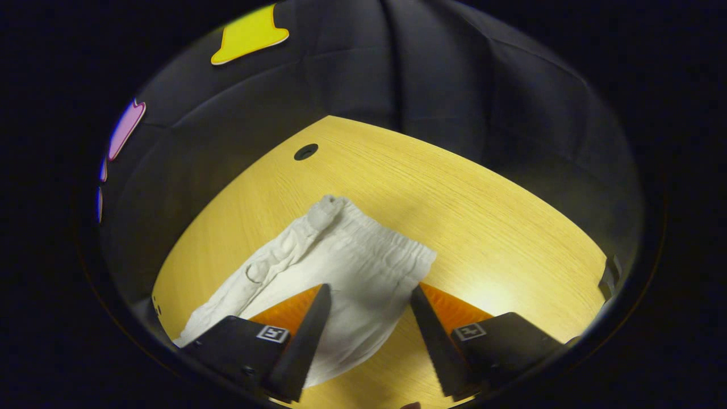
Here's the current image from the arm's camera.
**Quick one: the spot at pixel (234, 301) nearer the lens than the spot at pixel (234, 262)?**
Yes.

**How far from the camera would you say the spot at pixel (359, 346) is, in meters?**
The distance from the camera to the spot at pixel (359, 346) comes out to 0.10 meters.

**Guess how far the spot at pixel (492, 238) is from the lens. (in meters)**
Measured from the camera, the spot at pixel (492, 238) is 0.14 meters away.

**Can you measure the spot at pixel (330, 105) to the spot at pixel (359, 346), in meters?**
As the crow flies, the spot at pixel (330, 105) to the spot at pixel (359, 346) is 0.55 meters.

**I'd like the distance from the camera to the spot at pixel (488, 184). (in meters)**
Relative to the camera, the spot at pixel (488, 184) sits at a depth of 0.17 meters.

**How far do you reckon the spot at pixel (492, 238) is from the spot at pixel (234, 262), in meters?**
The segment joining the spot at pixel (492, 238) and the spot at pixel (234, 262) has a length of 0.31 meters.

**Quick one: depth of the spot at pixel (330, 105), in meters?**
Along the camera's viewing axis, the spot at pixel (330, 105) is 0.42 meters out.

